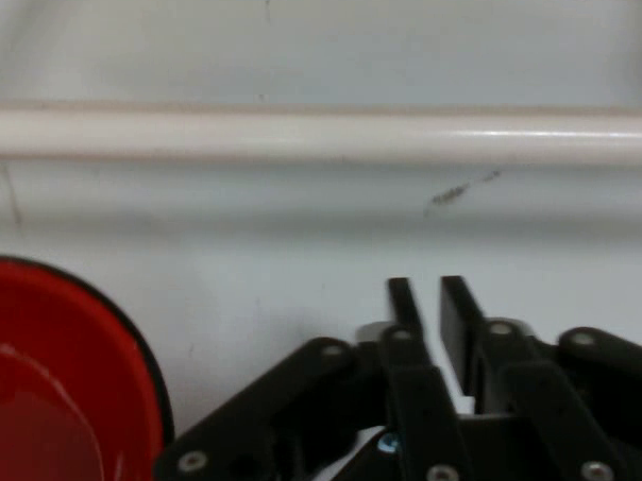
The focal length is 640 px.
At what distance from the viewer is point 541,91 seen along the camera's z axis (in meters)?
0.29

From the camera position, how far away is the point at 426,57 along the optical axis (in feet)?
0.97

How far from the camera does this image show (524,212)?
10.43 inches

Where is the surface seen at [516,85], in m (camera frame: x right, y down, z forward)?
(0.088, -0.070, 0.290)

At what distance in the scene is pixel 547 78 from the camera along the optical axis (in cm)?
29.2

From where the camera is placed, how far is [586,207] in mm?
266

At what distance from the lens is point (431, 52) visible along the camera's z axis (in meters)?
0.30

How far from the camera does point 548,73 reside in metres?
0.29

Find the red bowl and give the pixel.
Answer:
(55, 387)

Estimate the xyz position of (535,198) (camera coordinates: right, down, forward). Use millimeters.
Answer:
(89, -18, 267)

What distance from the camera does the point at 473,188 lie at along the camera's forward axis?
0.882ft
